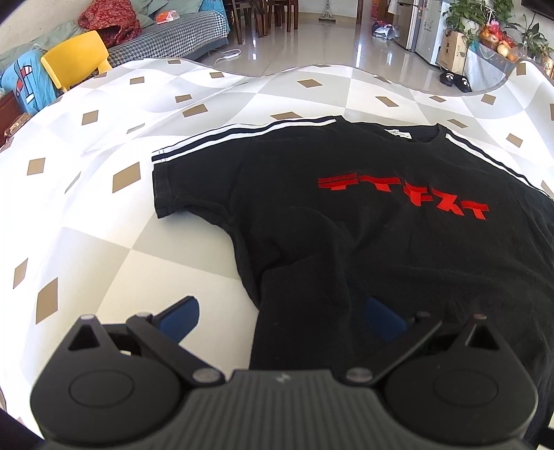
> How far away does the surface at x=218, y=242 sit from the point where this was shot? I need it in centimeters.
23.0 centimeters.
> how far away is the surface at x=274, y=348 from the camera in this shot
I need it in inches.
6.0 inches.
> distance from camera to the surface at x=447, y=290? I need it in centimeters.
17.4 centimeters.
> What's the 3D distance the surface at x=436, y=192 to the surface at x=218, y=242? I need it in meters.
0.236 meters.
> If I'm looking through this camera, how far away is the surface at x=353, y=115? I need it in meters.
0.406 meters.
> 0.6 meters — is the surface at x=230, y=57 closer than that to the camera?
No.
